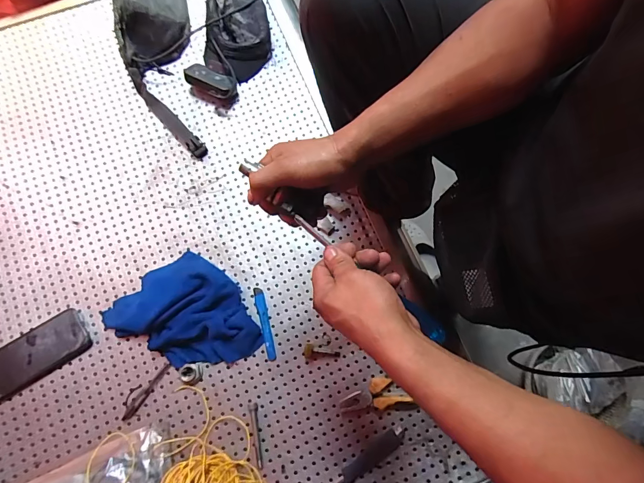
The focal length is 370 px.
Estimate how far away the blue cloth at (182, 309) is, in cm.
64.3
